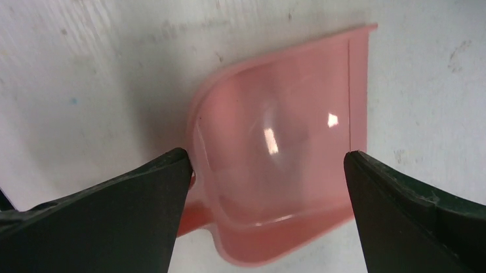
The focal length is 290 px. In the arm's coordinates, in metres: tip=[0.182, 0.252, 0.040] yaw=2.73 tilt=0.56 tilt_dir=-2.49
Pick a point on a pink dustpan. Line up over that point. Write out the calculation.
Pink dustpan: pixel (277, 121)
Going straight down, the gripper lands at: (252, 127)
Gap right in the image ≈ 0.017 m
Gap up in the image ≈ 0.002 m
Image right, in the arm's axes = (cos(yaw), sin(yaw)) = (cos(2.73), sin(2.73)) = (-0.916, 0.400)
Image up, in the arm's axes = (-sin(yaw), cos(yaw)) = (-0.400, -0.916)
Move = gap right · image right + gap up · image up = 0.017 · (-0.916, 0.400) + 0.002 · (-0.400, -0.916) = (-0.016, 0.005) m
Goal = tip + move = (0.182, 0.252) + (-0.016, 0.005) = (0.166, 0.257) m
Length of the move = √((-0.016)² + 0.005²) = 0.017 m
Lined up before moving (within 0.02 m)? 0.017 < 0.02, so yes
